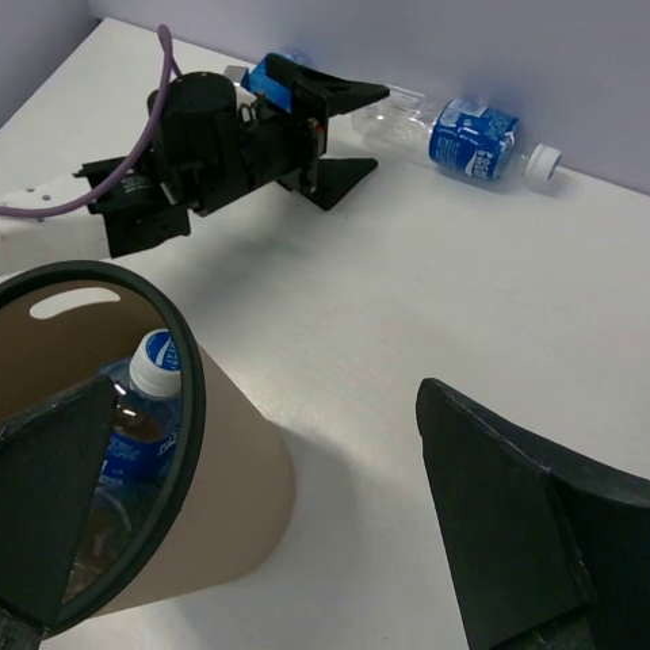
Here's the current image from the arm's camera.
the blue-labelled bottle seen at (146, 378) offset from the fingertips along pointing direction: 7.3 cm
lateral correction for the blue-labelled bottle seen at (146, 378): left
